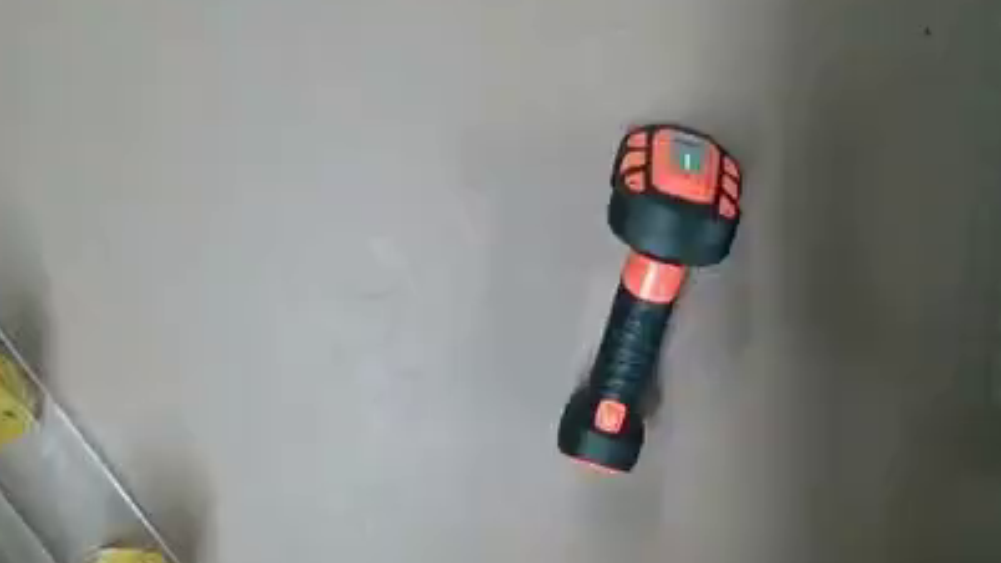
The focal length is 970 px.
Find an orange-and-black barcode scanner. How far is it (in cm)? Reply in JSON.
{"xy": [678, 185], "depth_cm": 51.2}
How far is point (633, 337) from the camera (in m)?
0.539
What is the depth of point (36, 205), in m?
0.606
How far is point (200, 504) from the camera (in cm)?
64.1
